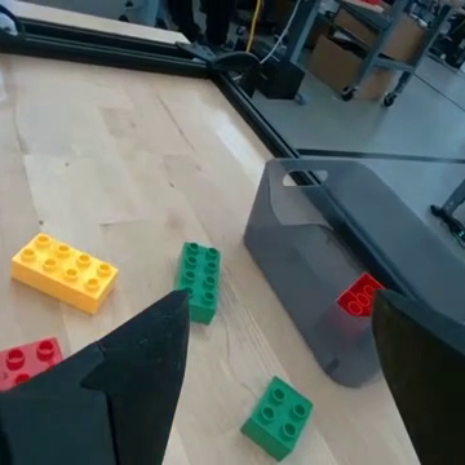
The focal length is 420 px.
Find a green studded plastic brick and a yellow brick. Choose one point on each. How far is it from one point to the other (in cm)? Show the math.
Green studded plastic brick: pixel (275, 425), depth ≈ 25.7 cm
Yellow brick: pixel (51, 266), depth ≈ 27.9 cm
Difference in the image plane ≈ 17.6 cm
Depth difference = 27.9 - 25.7 = 2.2 cm
Distance = sqrt(difference in the image plane^2 + depth difference^2) = sqrt(17.6^2 + 2.2^2) = 17.7 cm
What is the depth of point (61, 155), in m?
0.398
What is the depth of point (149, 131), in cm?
48.2
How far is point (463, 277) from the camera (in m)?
0.349
